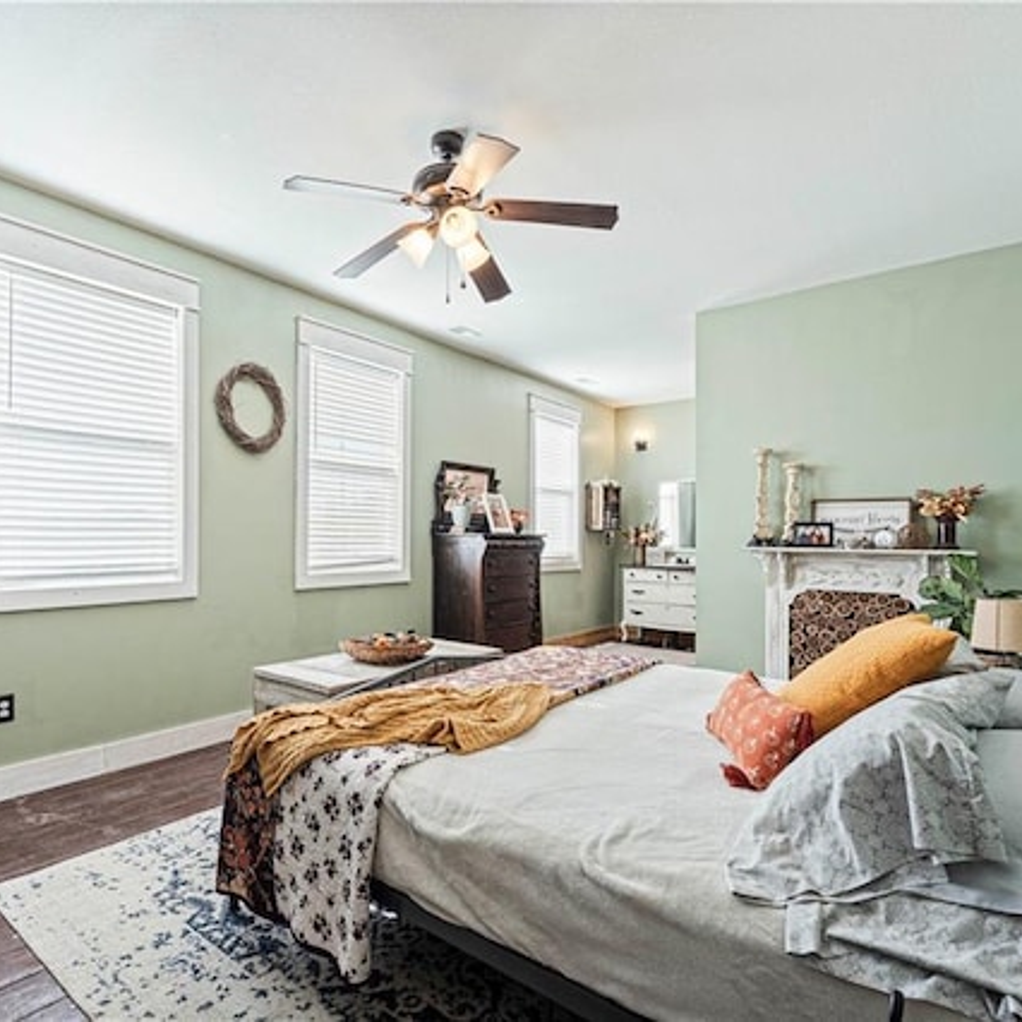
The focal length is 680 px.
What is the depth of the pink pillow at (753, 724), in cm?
166.8
